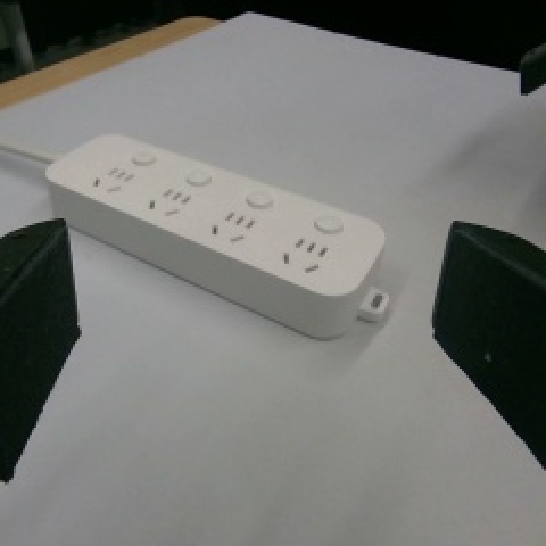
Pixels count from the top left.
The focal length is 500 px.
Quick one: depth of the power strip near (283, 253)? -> Maybe 24.9 cm.
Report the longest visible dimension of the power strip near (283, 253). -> I'd say 20.7 cm.
